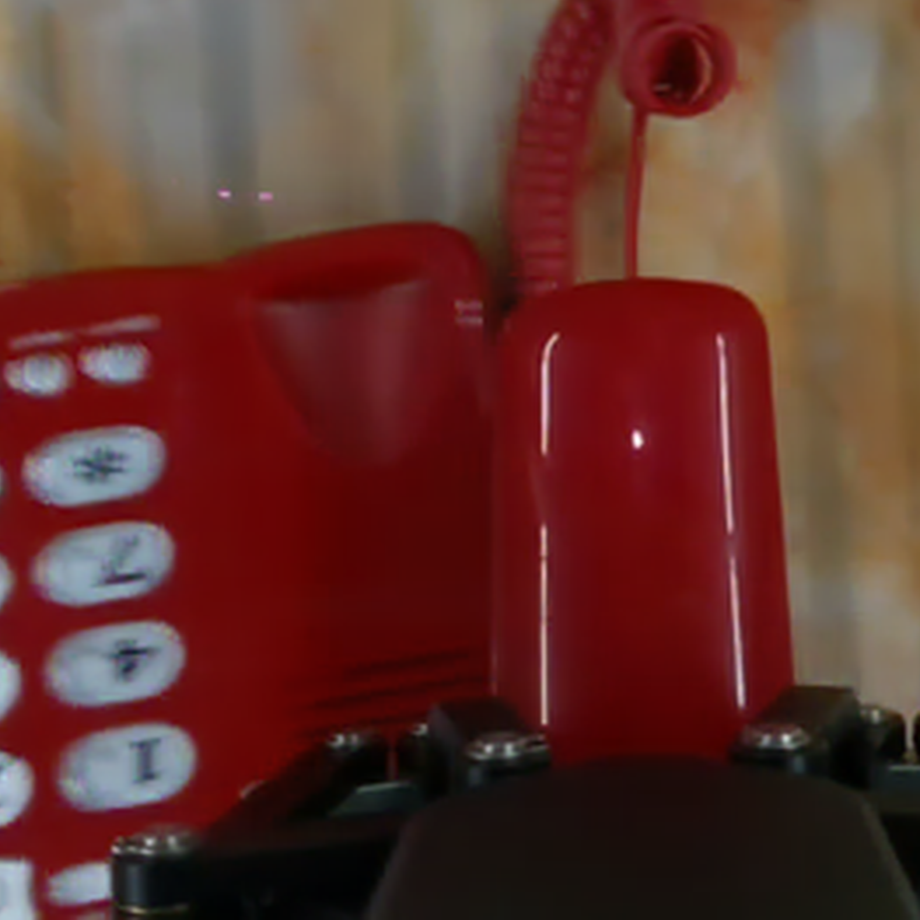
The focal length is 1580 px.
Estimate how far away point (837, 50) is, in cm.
33.2
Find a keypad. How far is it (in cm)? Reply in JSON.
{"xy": [103, 564], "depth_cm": 29.9}
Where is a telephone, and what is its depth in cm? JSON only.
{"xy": [96, 494], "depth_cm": 30.2}
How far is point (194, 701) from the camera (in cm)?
29.4
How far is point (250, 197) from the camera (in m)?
0.337
